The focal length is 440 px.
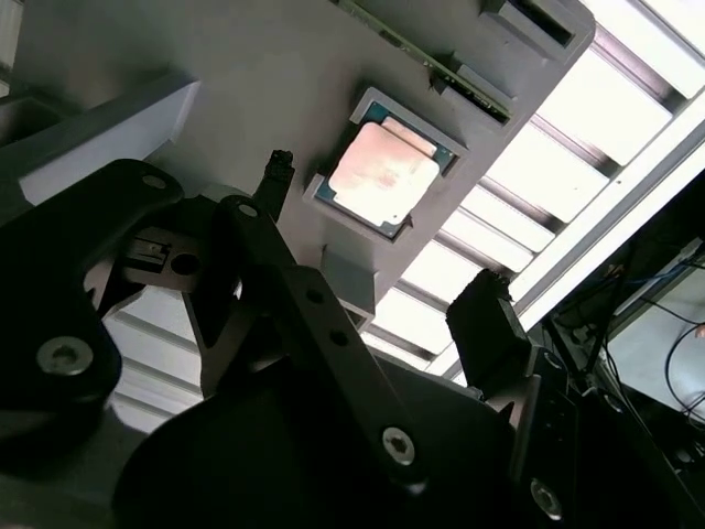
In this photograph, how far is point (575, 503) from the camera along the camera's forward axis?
68 millimetres

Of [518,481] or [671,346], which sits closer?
[518,481]

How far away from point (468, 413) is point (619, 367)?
144.6 centimetres

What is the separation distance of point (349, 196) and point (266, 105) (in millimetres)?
59

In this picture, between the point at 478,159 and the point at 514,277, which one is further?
the point at 514,277

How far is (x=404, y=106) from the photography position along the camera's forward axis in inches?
8.10

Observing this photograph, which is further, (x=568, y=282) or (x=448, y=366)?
(x=448, y=366)

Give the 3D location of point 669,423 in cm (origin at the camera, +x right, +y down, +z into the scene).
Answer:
(114.0, 57.7, 154.6)

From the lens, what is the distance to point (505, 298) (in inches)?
5.46

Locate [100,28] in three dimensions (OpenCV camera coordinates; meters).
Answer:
(-0.111, -0.104, 0.192)

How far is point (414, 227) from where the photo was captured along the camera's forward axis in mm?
241

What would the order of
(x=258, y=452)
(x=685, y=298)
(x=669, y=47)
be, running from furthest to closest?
1. (x=685, y=298)
2. (x=669, y=47)
3. (x=258, y=452)

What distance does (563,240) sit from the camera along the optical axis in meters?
0.252

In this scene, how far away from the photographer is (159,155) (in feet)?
0.730

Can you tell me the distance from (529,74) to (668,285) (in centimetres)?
117.9

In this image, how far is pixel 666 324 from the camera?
1.181 meters

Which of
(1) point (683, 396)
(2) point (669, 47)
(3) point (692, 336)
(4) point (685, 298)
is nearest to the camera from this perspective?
(2) point (669, 47)

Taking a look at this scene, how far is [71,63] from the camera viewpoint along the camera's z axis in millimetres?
200

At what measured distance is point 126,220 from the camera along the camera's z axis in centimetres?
8.5

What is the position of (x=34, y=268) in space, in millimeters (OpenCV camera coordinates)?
(-49, 1, 67)

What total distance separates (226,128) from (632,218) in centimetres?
22.5

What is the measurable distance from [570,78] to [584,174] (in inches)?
2.04

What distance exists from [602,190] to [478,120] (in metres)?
0.096
